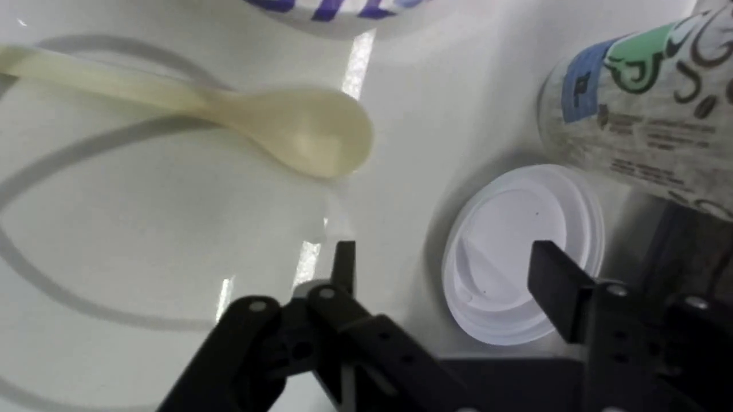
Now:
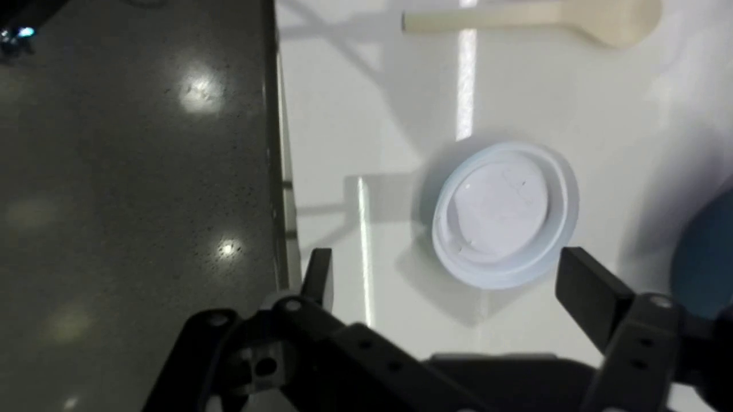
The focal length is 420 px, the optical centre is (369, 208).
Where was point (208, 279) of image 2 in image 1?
out of view
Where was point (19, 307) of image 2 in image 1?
out of view
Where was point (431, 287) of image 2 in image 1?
out of view
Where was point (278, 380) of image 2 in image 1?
on the gripper
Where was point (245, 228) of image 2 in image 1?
hidden
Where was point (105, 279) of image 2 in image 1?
out of view
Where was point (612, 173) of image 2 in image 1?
hidden
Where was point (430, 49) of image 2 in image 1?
out of view
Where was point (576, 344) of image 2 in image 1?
out of view
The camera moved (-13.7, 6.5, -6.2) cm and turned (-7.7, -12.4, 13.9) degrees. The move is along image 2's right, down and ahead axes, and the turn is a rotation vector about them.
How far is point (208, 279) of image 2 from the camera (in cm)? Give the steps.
In image 1: out of view, so can't triangulate
Depth by eye ~ 113.7 cm
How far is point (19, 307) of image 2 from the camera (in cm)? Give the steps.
In image 1: out of view, so can't triangulate
Depth by eye ~ 105.6 cm
